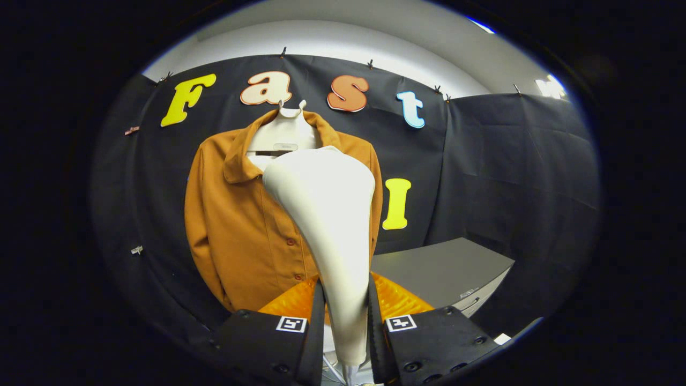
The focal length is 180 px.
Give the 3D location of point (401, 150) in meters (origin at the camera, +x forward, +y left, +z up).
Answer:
(0.902, -0.306, 0.314)

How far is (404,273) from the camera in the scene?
1.439 feet

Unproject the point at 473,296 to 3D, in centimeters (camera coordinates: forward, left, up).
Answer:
(29.9, -33.7, -29.3)

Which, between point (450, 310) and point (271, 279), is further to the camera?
point (271, 279)

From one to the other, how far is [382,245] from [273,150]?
884 millimetres

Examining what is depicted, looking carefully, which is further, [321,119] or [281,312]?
[321,119]

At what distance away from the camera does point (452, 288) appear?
0.338 meters

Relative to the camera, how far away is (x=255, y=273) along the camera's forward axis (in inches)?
11.87

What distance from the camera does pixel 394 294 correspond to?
0.097 meters

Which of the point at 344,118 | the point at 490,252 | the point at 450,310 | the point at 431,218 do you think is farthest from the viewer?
the point at 431,218

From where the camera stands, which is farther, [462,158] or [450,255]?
[462,158]

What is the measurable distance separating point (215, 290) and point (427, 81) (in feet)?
5.513

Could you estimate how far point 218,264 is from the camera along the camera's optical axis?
10.49 inches

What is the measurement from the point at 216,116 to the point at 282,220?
0.643 m

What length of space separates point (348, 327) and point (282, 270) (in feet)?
0.865

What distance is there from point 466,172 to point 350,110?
838 mm

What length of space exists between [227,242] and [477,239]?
125.3 cm

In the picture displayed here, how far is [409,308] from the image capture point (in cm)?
7.9

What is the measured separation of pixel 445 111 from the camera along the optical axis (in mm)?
984

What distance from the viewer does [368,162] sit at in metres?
0.377

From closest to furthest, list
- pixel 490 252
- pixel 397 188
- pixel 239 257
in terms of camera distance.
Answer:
1. pixel 239 257
2. pixel 490 252
3. pixel 397 188

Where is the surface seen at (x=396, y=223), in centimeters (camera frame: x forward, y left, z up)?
(99.6, -29.4, -15.8)

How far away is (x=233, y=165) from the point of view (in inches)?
10.14
